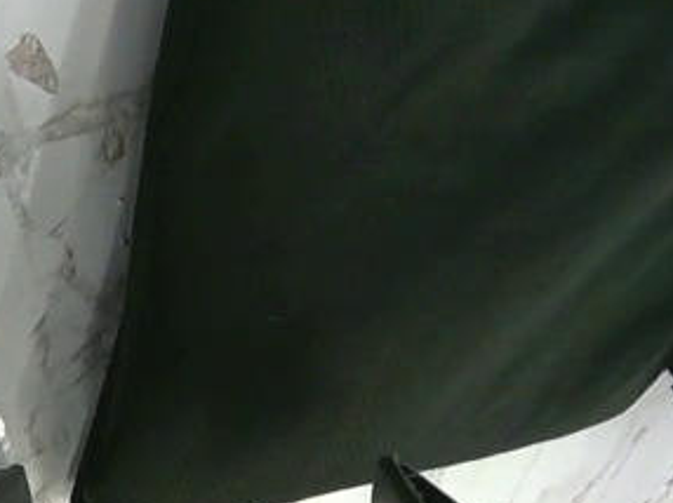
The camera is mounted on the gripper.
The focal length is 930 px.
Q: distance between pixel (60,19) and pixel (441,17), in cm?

Around 6.9 cm, point to point.

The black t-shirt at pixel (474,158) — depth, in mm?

About 191 mm.

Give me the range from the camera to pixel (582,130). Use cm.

About 21.3 cm.

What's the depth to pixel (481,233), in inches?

Somewhere near 7.9 in.

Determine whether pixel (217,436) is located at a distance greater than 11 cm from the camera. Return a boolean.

True

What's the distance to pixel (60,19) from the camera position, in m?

0.123 m from the camera.

